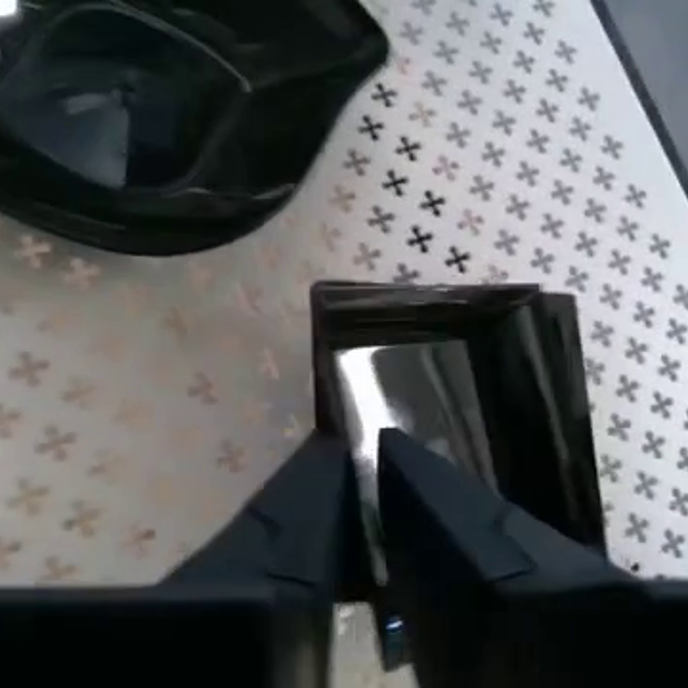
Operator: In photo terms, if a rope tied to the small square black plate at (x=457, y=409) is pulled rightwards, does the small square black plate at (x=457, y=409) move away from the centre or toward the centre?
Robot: Away from the centre
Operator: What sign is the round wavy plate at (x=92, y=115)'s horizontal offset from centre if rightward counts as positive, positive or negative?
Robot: Negative
